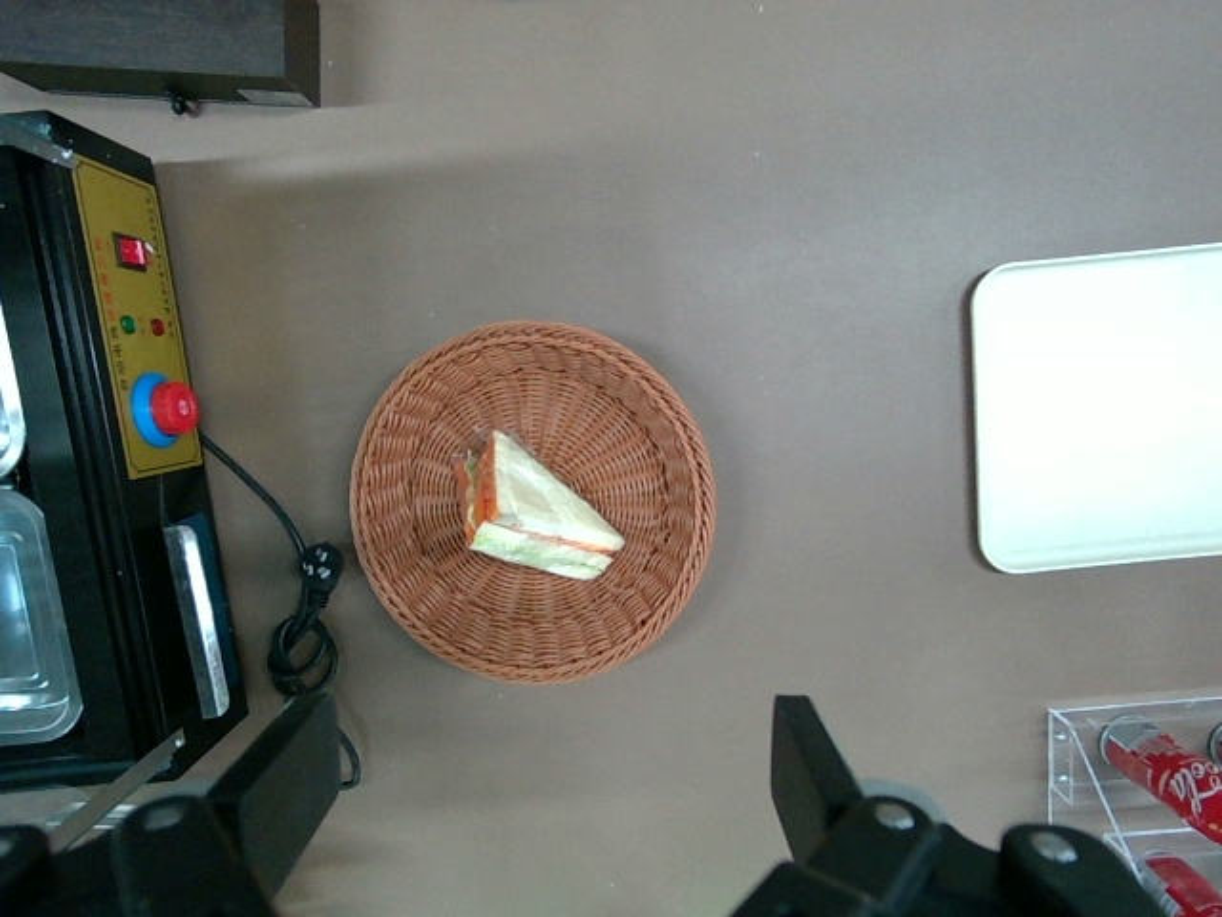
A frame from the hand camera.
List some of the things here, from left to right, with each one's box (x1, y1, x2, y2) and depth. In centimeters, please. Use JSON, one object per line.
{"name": "clear plastic container", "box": [0, 489, 82, 745], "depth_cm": 52.4}
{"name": "black box", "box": [0, 0, 321, 107], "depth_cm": 52.8}
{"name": "brown wicker basket", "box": [351, 323, 716, 682], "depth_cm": 62.1}
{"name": "sandwich", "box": [456, 432, 624, 581], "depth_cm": 52.2}
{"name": "white tray", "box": [972, 245, 1222, 573], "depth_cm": 62.8}
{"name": "clear plastic container", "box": [1048, 690, 1222, 888], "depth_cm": 67.8}
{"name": "red soda can", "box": [1100, 714, 1222, 844], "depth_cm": 62.6}

